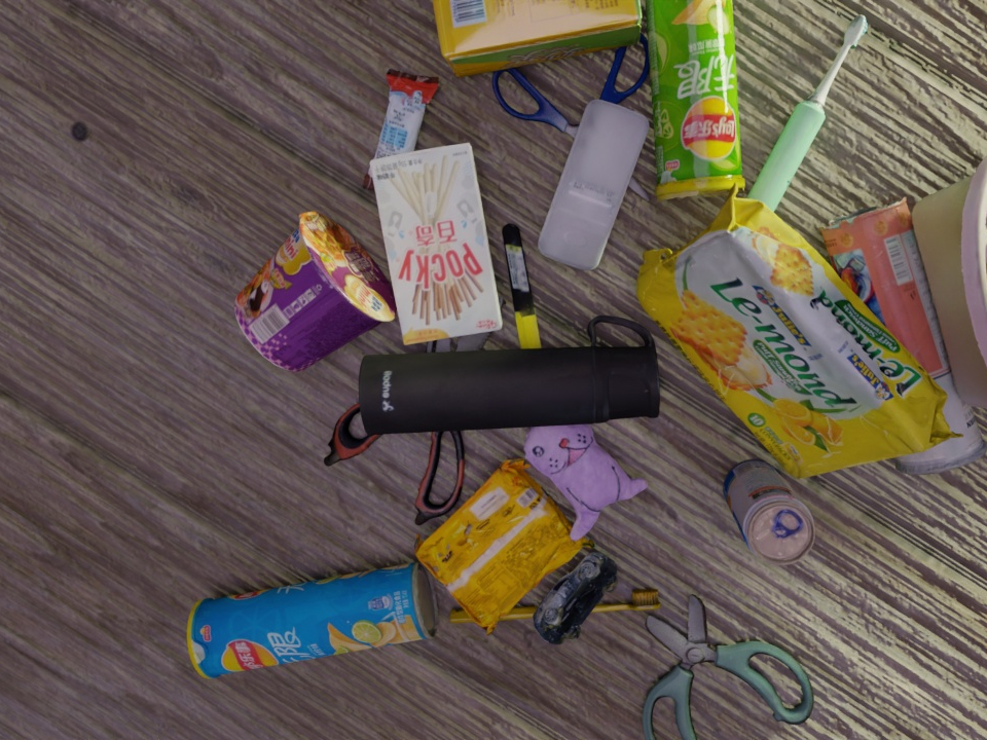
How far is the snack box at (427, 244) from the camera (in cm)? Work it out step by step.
Edge pixels: (418, 150), (451, 337)
True span across the line of sight ≈ 15.9 cm
Span in the image = √((451 - 418)² + (337 - 150)²) = 190 px
Focal length ≈ 940 px
Distance = focal length × true span / span in the image = 940 × 15.9 / 190 = 78.7 cm
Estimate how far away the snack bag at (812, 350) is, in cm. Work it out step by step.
Edge pixels: (726, 200), (944, 442)
True span across the line of sight ≈ 25.5 cm
Span in the image = √((944 - 726)² + (442 - 200)²) = 326 px
Distance = focal length × true span / span in the image = 940 × 25.5 / 326 = 73.5 cm
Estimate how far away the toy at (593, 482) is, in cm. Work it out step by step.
Edge pixels: (530, 428), (598, 518)
True span across the line of sight ≈ 9.7 cm
Span in the image = √((598 - 530)² + (518 - 428)²) = 113 px
Distance = focal length × true span / span in the image = 940 × 9.7 / 113 = 80.7 cm
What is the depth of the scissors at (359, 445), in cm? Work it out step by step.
Edge pixels: (451, 336), (418, 524)
True span across the line of sight ≈ 16.9 cm
Span in the image = √((451 - 418)² + (524 - 336)²) = 191 px
Distance = focal length × true span / span in the image = 940 × 16.9 / 191 = 83.2 cm
